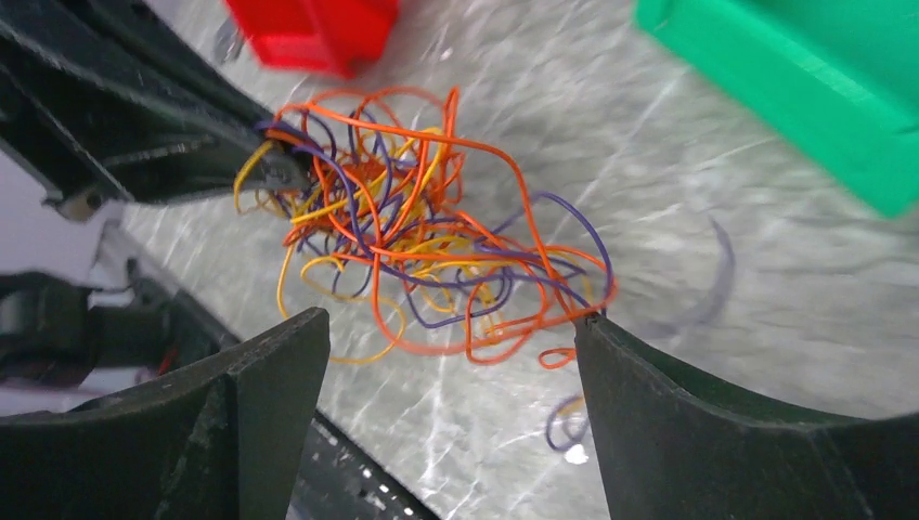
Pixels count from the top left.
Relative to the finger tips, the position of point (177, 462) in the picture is lower.
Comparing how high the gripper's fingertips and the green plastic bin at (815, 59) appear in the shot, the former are lower.
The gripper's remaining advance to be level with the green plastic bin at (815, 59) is 0.055 m.
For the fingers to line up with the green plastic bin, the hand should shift 0.111 m to the right.
